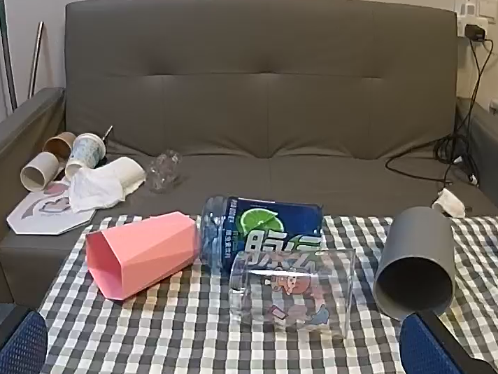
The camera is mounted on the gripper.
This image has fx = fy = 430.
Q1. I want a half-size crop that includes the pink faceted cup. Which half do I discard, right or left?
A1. right

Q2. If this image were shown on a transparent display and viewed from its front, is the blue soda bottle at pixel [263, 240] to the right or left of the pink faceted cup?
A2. right

